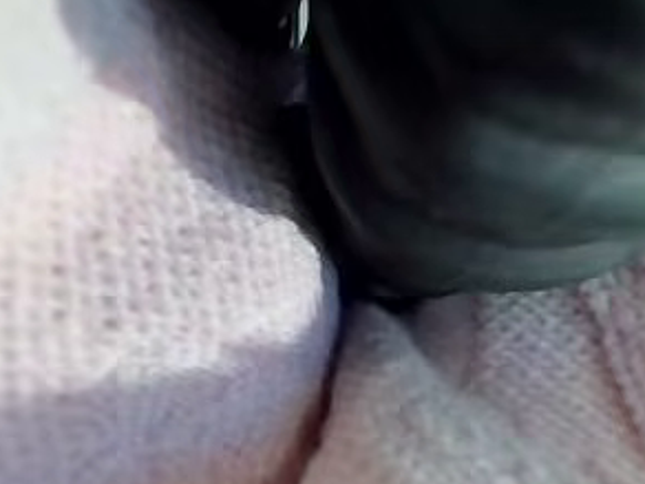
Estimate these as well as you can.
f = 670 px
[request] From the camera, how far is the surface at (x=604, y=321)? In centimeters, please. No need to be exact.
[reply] 7 centimeters
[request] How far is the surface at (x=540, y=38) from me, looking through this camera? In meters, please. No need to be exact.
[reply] 0.06 meters
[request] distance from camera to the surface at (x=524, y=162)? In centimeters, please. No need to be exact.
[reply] 7 centimeters
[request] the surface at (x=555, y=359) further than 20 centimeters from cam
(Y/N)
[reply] N
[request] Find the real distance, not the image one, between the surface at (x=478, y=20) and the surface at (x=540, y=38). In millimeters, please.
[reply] 6 millimeters
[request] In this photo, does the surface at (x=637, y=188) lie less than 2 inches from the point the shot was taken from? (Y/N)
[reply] N
